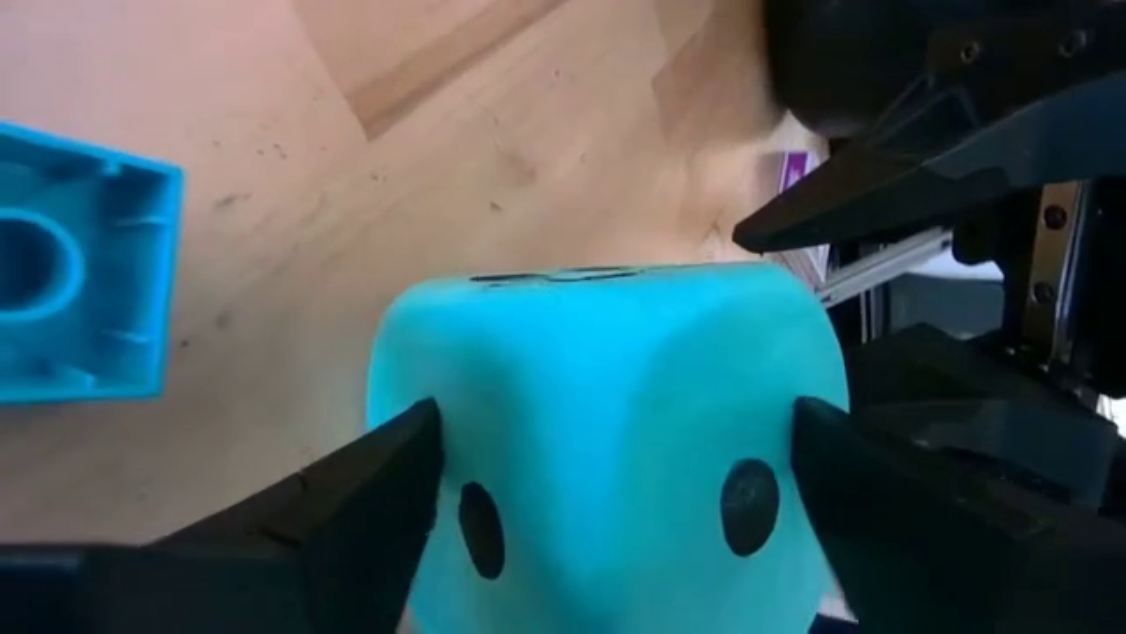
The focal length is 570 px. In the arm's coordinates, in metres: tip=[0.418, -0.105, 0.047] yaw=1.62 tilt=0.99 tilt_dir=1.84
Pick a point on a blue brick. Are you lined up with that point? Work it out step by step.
Blue brick: pixel (92, 199)
Going straight down, the gripper lands at: (620, 421)
Offset right in the picture: about -0.066 m
Offset up in the picture: about 0.040 m
Picture right, in the arm's axes = (cos(yaw), sin(yaw)) = (cos(1.62), sin(1.62)) = (-0.049, 0.999)
Picture up, in the arm's axes = (-sin(yaw), cos(yaw)) = (-0.999, -0.049)
Move = offset right * picture right + offset up * picture up = -0.066 * (-0.049, 0.999) + 0.040 * (-0.999, -0.049) = (-0.037, -0.068) m
Goal = tip + move = (0.418, -0.105) + (-0.037, -0.068) = (0.381, -0.173) m
Length of the move = sqrt((-0.037)^2 + (-0.068)^2) = 0.077 m
Lined up (within 0.02 m)? 0.077 >= 0.02, so no
